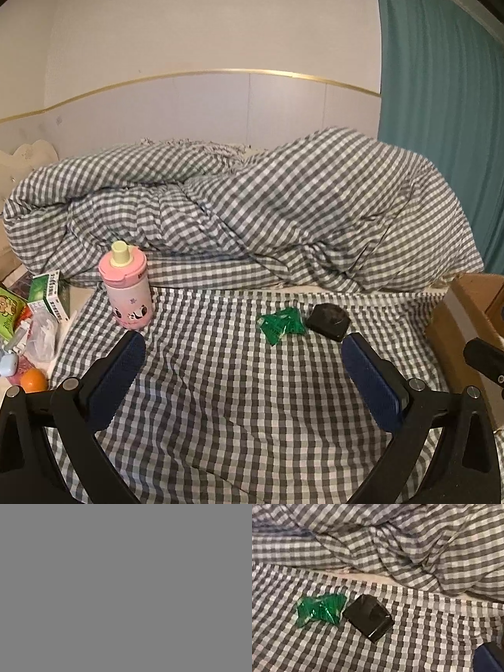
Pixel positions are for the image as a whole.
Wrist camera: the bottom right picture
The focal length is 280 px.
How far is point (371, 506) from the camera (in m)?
0.457
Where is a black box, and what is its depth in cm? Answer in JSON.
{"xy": [368, 616], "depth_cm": 39.9}
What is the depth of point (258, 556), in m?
0.528
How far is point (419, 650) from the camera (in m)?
0.381
